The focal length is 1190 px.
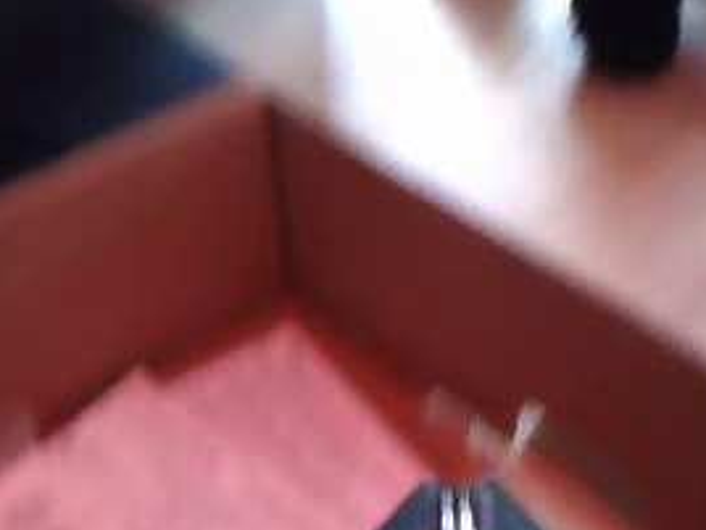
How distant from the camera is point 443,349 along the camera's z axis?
0.267m

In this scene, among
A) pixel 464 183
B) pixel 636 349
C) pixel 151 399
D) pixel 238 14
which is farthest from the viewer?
pixel 238 14

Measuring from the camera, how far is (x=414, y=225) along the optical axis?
0.822 ft

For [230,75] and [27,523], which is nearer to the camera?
[27,523]

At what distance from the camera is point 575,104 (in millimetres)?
380

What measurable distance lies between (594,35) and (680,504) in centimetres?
20.0

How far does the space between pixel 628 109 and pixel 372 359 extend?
0.458 ft

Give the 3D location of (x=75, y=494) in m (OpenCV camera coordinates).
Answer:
(-0.060, 0.050, 0.262)

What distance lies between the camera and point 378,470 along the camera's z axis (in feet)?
0.868

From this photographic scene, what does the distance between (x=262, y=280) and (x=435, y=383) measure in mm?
53

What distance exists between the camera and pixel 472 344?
257 millimetres

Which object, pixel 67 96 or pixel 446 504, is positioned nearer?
pixel 446 504

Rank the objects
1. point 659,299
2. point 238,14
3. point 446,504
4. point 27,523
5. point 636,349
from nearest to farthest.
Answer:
point 446,504
point 636,349
point 27,523
point 659,299
point 238,14

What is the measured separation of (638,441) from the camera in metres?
0.229

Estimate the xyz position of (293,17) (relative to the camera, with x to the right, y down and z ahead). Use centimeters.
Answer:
(-2.1, -8.9, 42.7)

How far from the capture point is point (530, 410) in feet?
0.830

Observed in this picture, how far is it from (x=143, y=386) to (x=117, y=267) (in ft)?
0.110

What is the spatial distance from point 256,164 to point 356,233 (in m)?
0.029

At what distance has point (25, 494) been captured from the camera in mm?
262

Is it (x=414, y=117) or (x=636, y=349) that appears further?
(x=414, y=117)

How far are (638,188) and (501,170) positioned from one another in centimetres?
4.1

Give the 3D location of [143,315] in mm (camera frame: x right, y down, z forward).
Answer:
(-48, 12, 278)

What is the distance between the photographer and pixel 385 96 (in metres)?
0.387
